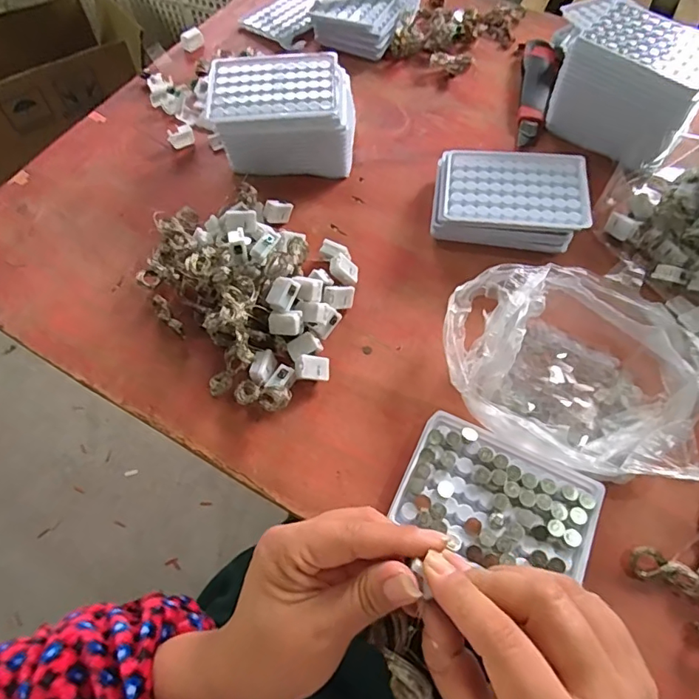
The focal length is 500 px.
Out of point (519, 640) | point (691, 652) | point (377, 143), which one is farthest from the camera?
point (377, 143)

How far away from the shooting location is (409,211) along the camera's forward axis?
0.514m

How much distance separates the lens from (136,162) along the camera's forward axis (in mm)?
549

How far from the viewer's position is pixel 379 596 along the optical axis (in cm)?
23.3

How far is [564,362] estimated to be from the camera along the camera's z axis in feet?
1.398

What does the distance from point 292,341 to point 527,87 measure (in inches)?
16.81

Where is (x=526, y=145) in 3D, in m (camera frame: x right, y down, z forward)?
(0.196, -0.226, 0.551)

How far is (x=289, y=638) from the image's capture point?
233 millimetres

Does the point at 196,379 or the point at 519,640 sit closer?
the point at 519,640

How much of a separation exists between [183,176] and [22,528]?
70.4cm

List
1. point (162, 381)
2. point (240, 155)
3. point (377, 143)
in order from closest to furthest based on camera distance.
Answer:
point (162, 381) < point (240, 155) < point (377, 143)

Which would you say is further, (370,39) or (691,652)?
(370,39)

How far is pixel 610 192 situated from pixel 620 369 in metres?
0.189

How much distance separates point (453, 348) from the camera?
391mm

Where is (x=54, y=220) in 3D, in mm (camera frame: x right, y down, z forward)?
(-302, -132, 510)

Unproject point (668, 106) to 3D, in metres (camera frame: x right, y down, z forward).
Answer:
(0.298, -0.227, 0.466)

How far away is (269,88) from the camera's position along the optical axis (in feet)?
1.641

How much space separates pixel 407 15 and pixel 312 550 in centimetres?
64.3

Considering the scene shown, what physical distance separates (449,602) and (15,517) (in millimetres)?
925

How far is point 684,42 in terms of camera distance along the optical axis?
487 millimetres

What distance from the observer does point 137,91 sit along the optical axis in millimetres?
605

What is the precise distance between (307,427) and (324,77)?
1.151ft

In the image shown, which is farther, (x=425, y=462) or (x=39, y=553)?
(x=39, y=553)
